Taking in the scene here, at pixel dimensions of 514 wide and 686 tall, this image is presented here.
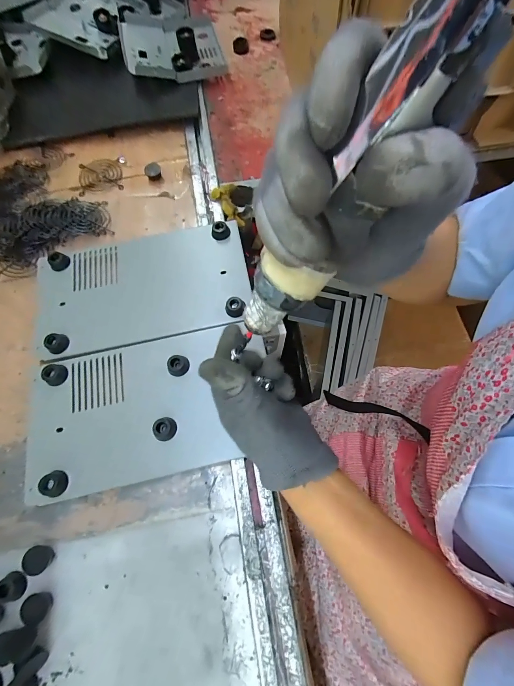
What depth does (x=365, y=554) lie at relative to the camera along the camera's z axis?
21.0 centimetres

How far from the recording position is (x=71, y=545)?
30.4 centimetres

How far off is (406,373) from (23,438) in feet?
1.65

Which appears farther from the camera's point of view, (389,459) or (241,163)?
(241,163)

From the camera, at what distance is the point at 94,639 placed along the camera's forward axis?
10.83 inches

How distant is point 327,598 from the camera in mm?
339

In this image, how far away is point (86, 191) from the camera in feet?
1.60

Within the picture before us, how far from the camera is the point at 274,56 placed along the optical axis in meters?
0.60

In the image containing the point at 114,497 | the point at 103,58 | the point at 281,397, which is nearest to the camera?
the point at 281,397

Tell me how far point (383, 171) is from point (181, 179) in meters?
0.45

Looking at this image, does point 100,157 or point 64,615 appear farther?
point 100,157

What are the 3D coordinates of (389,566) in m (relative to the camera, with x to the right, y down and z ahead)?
(0.097, 0.163, 0.206)

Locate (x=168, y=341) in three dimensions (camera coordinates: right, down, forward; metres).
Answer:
(-0.102, 0.000, 0.368)

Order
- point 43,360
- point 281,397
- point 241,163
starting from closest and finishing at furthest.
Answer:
point 281,397 → point 43,360 → point 241,163

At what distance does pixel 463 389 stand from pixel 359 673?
1.156 feet

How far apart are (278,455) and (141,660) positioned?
23.4 centimetres

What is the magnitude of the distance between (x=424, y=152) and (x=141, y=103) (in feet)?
1.97

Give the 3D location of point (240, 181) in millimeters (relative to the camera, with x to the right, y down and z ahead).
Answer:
(-22, -243, 482)

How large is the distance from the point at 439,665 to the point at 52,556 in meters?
0.35

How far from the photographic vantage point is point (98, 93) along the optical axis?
1.832ft

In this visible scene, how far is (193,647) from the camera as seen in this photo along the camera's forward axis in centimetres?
26.7

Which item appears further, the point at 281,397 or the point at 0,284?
the point at 0,284

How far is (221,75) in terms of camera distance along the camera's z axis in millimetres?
563
